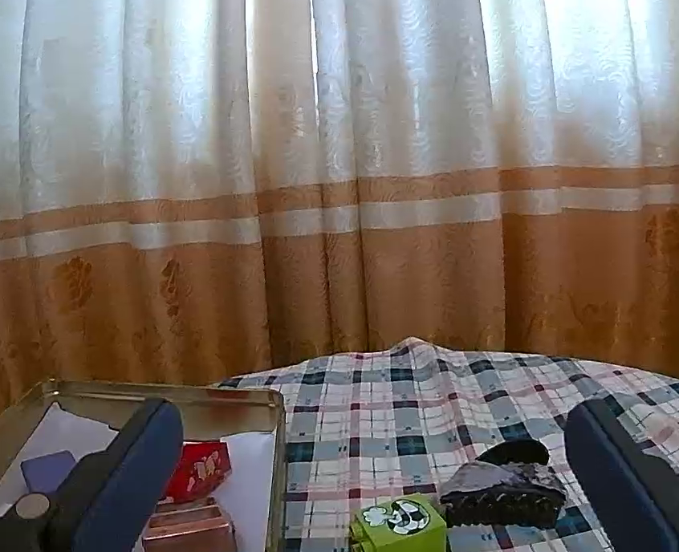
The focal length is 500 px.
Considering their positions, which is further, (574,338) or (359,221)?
(574,338)

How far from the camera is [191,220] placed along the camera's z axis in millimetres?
681

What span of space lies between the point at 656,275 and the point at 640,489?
808mm

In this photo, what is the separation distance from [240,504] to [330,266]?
412 millimetres

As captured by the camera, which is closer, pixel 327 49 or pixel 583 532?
pixel 583 532

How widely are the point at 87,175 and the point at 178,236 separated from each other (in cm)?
19.5

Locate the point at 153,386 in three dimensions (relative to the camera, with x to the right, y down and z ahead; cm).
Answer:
(-13.9, 8.2, 34.5)

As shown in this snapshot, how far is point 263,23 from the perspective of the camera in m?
0.609

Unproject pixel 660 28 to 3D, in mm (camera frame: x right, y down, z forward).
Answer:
(512, -400, 599)

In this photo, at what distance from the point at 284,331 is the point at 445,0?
1.633 ft

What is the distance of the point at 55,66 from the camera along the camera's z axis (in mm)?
613

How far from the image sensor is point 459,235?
24.22 inches

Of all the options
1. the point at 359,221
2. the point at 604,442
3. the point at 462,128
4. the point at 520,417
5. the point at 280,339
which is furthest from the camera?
the point at 280,339

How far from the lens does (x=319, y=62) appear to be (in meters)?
0.604

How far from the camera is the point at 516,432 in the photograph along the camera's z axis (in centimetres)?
34.5

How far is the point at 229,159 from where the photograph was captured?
631mm

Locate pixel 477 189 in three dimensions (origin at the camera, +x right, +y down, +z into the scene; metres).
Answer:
(0.170, -0.107, 0.590)

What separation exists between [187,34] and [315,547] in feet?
2.087

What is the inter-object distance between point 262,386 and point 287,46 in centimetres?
44.1

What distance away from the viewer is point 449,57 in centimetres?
57.0

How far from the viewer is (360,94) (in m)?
0.600

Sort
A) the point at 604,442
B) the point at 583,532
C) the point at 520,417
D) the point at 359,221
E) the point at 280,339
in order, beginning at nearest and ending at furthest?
the point at 604,442
the point at 583,532
the point at 520,417
the point at 359,221
the point at 280,339

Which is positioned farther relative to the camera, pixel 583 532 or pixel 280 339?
pixel 280 339
